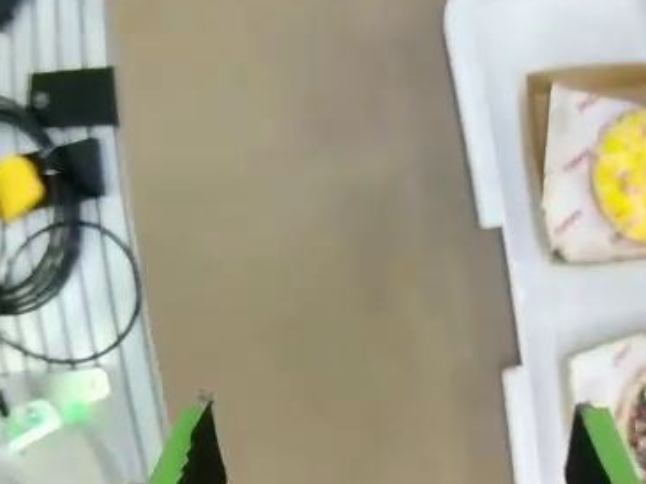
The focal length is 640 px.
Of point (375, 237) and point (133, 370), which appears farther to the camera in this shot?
point (133, 370)

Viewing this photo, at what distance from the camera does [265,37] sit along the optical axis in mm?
452

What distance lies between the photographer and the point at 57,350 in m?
0.631

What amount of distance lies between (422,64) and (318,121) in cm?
8.5

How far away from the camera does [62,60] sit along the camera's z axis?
0.619 m

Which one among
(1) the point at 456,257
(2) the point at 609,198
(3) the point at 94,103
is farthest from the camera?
(3) the point at 94,103

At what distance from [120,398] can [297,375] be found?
260 mm

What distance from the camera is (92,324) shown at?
62.8cm

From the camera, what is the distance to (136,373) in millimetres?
619

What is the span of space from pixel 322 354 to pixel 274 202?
0.375ft

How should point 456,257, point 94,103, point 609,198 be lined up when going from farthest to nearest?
point 94,103, point 456,257, point 609,198

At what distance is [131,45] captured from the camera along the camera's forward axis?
0.463 m

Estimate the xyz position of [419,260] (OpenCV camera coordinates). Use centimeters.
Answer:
(6.8, 1.3, 44.7)

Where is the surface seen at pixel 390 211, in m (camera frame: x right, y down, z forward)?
(0.048, -0.022, 0.447)

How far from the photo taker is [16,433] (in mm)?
566

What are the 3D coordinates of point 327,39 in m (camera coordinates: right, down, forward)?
(0.002, -0.146, 0.447)

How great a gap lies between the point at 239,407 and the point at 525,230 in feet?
0.802

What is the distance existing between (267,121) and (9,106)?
320mm

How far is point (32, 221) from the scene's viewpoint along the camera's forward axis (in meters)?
0.619

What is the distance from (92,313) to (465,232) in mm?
393

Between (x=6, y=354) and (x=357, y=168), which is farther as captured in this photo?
(x=6, y=354)

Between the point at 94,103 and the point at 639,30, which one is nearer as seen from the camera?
the point at 639,30

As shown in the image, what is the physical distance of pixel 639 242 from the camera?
40.5cm
